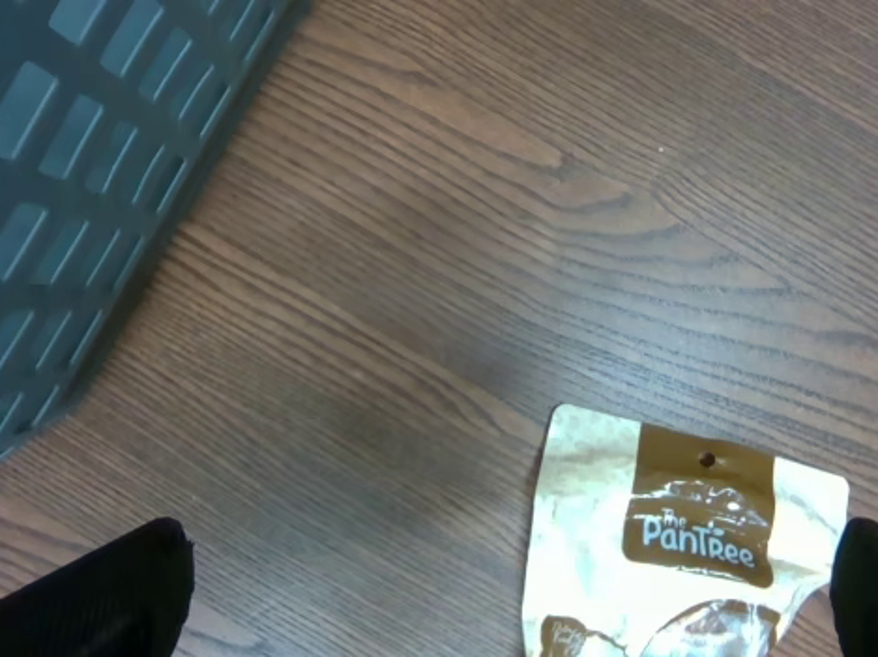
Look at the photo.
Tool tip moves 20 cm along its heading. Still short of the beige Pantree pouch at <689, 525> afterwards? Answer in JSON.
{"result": false}
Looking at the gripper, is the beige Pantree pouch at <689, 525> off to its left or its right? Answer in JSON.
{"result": "right"}
